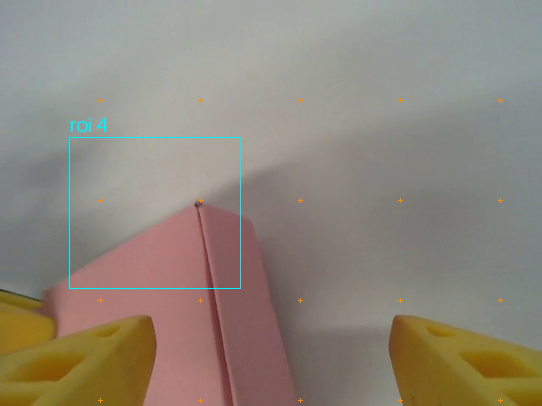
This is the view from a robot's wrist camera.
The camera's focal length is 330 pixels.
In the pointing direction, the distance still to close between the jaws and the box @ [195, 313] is 0.038 meters.
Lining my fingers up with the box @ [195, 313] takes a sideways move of 0.034 meters to the left.
